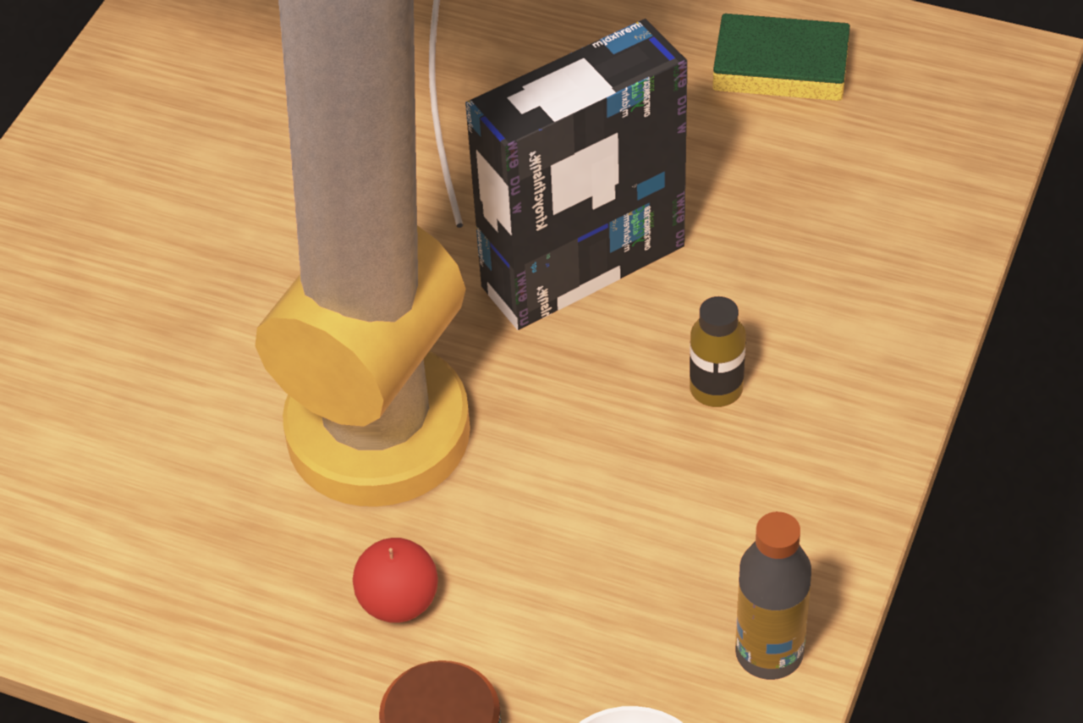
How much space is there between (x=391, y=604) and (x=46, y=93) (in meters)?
0.68

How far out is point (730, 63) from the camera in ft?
6.65

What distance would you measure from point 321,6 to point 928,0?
1.82 metres

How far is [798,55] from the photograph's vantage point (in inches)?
79.95

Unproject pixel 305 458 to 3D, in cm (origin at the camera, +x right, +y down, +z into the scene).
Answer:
(-18.0, 7.4, 176.0)

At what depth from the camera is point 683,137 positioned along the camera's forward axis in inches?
71.90

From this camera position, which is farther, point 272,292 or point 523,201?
point 272,292

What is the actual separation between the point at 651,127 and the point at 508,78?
0.992 ft

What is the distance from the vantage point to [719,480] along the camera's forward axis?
1.77 m

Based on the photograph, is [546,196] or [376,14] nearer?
[376,14]

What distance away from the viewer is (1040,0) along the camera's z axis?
120.71 inches

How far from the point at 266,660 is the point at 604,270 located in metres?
0.44

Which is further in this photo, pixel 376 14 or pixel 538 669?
pixel 538 669

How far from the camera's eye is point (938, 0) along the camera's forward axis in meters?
3.07

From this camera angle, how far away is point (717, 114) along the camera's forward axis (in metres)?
2.03

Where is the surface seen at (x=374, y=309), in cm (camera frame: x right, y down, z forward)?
(-11.8, -3.7, 163.3)

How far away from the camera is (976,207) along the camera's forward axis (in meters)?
1.94

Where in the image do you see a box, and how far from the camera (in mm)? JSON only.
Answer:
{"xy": [579, 172], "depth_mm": 1783}
